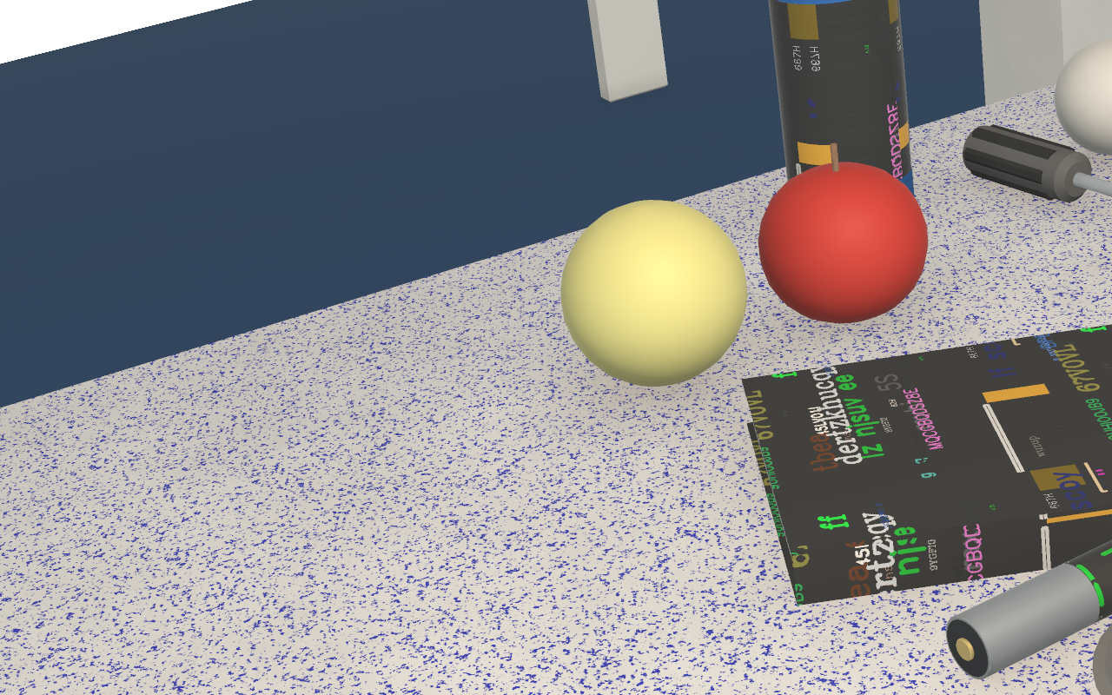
Question: Where along the depth axis is the spot at (999, 630), counting from the camera? Use centimetres. Roughly is fine.
Answer: 56 cm

Question: whats closer to the camera the ball @ (653, 293) or the spot at (763, 22)
Answer: the ball @ (653, 293)

Question: From where the camera stands, is the battery @ (1033, 614) or the screwdriver @ (1030, 164) closer?
Answer: the battery

Question: Straight-line distance, the ball @ (653, 293) to the battery @ (1033, 614)? Use centimetres. Roughly is fine.
Answer: 20 cm

Question: Between the spot at (413, 34) and the spot at (612, 470), which is at greater depth?
Answer: the spot at (413, 34)

Question: Quick check: how far is the spot at (612, 470) from the screwdriver @ (1030, 164)? Use centimetres. Roughly is fine.
Answer: 26 cm

